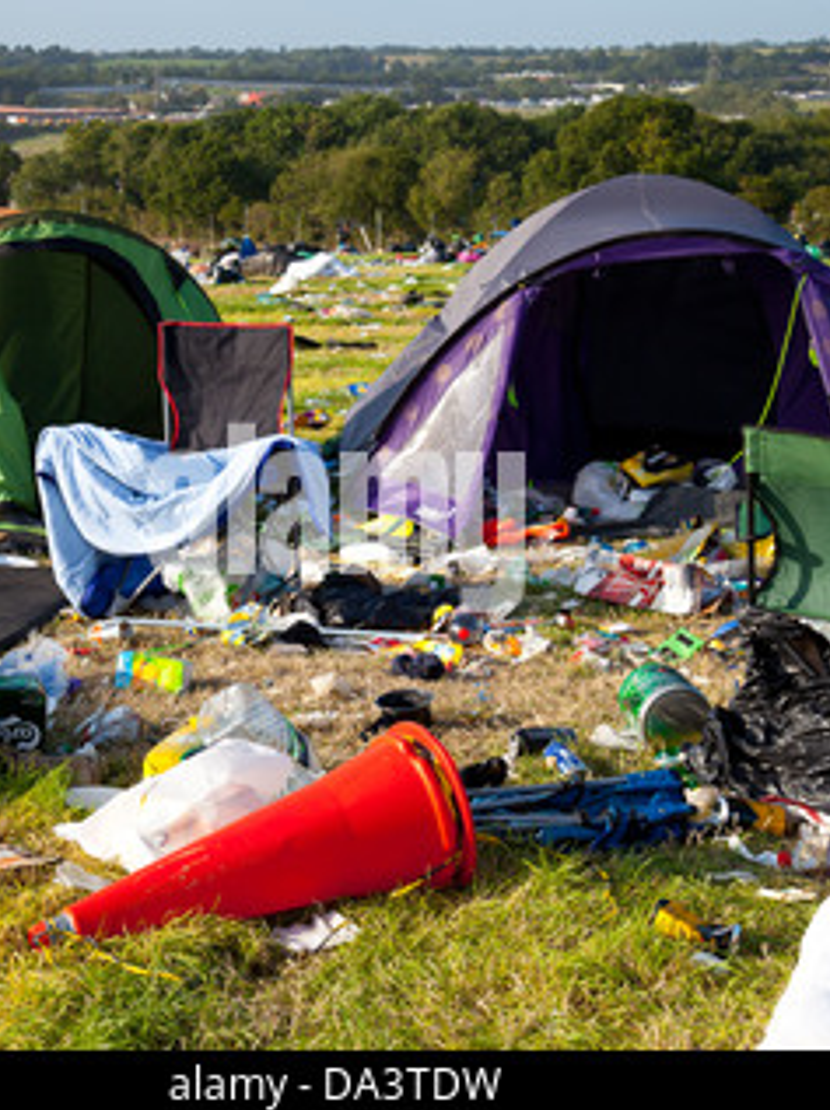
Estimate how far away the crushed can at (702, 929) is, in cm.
311.3
